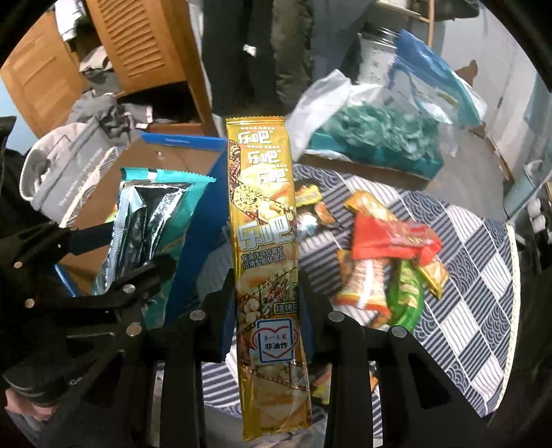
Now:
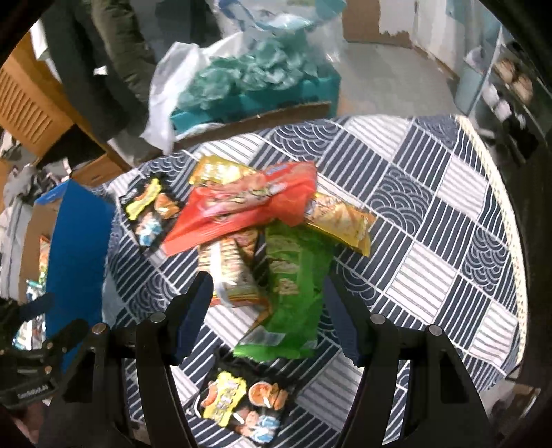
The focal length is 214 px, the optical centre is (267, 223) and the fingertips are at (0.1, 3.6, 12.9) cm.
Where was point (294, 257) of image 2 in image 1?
[416, 285]
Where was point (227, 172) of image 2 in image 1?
[377, 210]
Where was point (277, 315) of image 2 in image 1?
[402, 318]
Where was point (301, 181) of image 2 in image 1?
[437, 242]
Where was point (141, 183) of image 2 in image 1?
[296, 182]
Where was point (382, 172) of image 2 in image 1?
[457, 249]
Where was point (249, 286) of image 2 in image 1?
[384, 296]
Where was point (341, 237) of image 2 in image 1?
[433, 283]
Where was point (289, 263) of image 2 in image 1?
[414, 288]
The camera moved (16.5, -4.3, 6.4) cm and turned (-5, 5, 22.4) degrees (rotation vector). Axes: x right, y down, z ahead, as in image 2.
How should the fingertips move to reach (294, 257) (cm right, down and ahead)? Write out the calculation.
Same point in image 1: (416, 285)
Lens distortion: too large to triangulate
Estimated depth: about 17.7 cm
Right of the camera = (x - centre x) * depth / focal length = (294 - 267) * 17.7 / 214 = 2.2 cm
Down from the camera = (y - centre y) * depth / focal length = (257 - 223) * 17.7 / 214 = 2.8 cm
From the fingertips = (right, down, depth) - fingertips = (2.2, 2.8, 17.7) - (0.1, 3.6, 12.9) = (2.1, -0.8, 4.8) cm
Would closing now pinch that exact spot? no
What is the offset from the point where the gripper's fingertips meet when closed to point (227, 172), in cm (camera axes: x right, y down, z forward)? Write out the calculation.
Same point in image 1: (377, 210)
Lens distortion: too large to triangulate
Estimated depth: about 23.8 cm
Right of the camera: about -4.6 cm
Down from the camera: about -5.8 cm
From the fingertips = (right, down, depth) - fingertips = (-4.6, -5.8, 23.8) - (0.1, 3.6, 12.9) = (-4.7, -9.4, 10.9) cm
Would closing now pinch that exact spot? no
